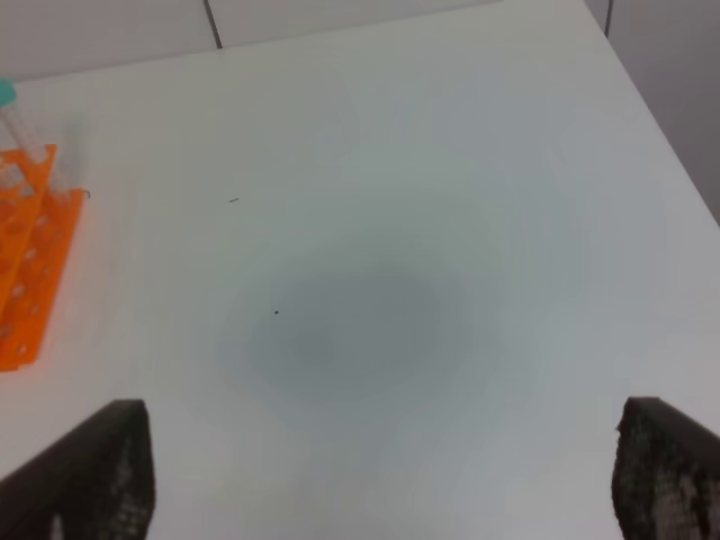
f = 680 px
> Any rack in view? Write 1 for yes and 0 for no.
1
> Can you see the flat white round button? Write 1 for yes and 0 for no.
0
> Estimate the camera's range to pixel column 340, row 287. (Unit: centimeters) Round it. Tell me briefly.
47 cm, roughly.
